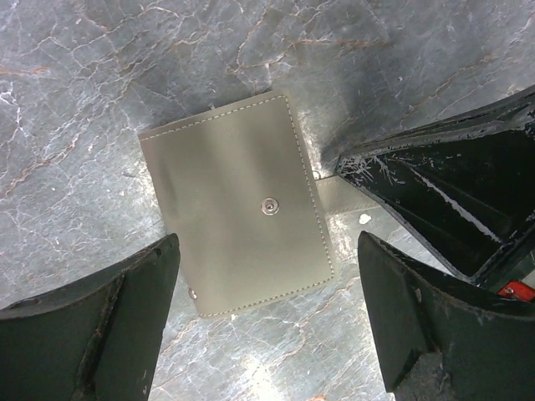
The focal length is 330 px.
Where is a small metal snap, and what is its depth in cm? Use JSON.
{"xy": [270, 205], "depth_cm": 17.2}
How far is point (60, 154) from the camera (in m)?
0.164
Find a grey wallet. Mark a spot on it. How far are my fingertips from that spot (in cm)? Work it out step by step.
Where the fingertips would meet: at (268, 244), depth ≈ 14.9 cm
Grey wallet: at (229, 166), depth ≈ 16.7 cm
Forward = object depth − fingertip depth = 16.7 − 14.9 = 1.8 cm
Right of the fingertips ≈ -2.0 cm
Down from the fingertips ≈ -3.7 cm
Straight-line distance = √(forward² + right² + down²) = √(1.8² + (-2.0)² + (-3.7)²) = 4.6 cm
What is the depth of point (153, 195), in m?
0.174
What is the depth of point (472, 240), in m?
0.126
